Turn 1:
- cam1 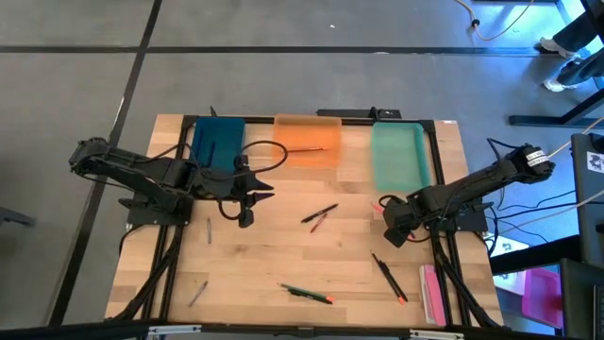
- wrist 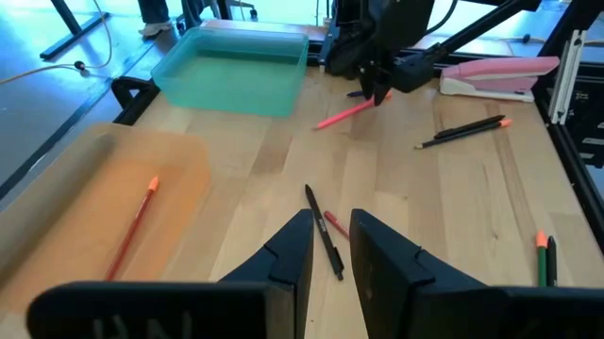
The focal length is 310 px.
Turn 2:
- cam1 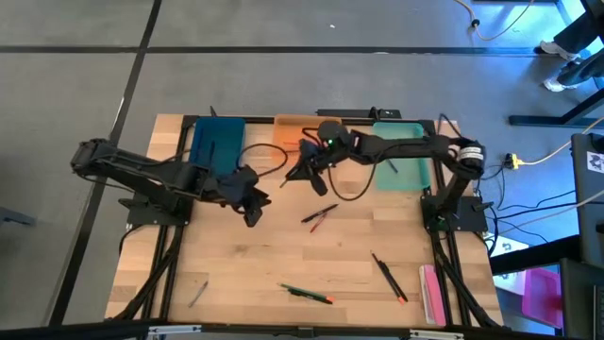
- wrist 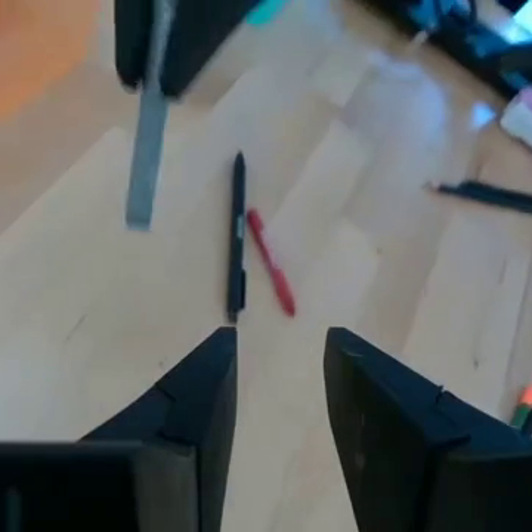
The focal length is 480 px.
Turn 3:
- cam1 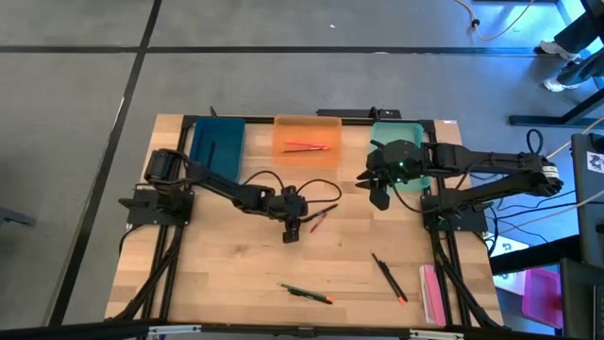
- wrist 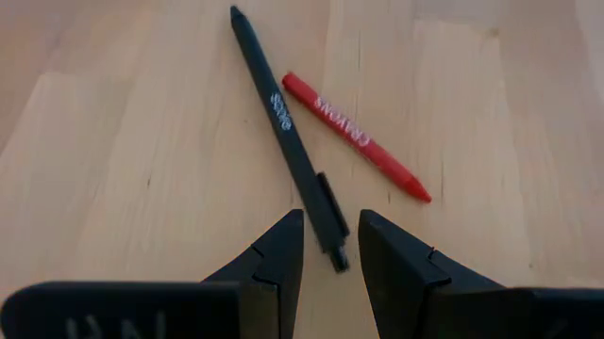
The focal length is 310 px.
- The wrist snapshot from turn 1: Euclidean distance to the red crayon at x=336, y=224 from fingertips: 30.3 cm
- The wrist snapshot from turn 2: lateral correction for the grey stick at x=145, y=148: 3.8 cm left
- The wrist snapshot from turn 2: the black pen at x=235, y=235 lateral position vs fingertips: 1.4 cm left
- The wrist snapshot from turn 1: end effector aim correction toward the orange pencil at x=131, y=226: 24.4 cm left, 15.2 cm down
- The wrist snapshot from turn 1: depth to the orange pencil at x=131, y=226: 40.8 cm
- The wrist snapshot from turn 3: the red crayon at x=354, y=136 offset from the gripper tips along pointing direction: 4.1 cm
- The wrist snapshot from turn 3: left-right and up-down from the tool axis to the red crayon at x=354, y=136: 1.3 cm right, 2.3 cm up
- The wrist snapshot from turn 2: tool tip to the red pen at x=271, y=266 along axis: 24.3 cm
